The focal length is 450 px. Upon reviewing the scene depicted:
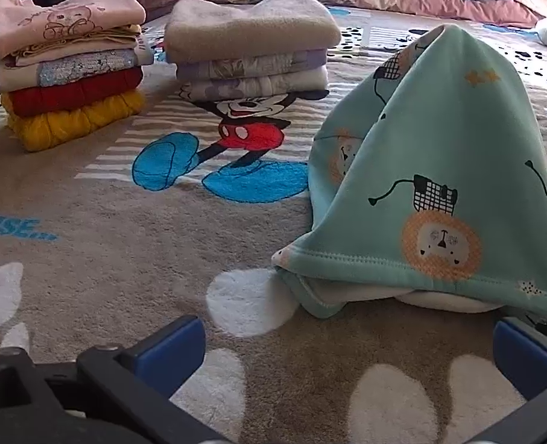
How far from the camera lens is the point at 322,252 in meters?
0.30

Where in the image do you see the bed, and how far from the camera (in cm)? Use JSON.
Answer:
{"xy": [107, 238], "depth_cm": 39.6}

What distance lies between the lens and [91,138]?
1.912ft

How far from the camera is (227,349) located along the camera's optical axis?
0.30 metres

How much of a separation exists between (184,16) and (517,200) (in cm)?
53.0

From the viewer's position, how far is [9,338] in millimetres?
303

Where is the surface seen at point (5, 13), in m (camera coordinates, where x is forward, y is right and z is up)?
(0.492, -0.385, 0.278)

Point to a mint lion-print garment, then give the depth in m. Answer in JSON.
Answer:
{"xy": [438, 190], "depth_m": 0.309}

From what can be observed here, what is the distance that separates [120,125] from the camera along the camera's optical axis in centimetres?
60.3

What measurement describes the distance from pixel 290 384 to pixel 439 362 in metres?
0.10

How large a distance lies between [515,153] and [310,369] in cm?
21.0

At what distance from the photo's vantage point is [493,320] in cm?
29.9

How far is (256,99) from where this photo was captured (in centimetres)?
65.0

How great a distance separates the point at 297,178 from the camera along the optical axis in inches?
18.06

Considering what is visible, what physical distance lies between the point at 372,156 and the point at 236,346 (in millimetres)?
160

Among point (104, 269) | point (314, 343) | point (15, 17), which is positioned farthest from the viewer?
point (15, 17)

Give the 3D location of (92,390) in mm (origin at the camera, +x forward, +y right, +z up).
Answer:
(86, -40, -35)

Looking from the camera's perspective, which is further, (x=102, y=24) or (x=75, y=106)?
(x=75, y=106)
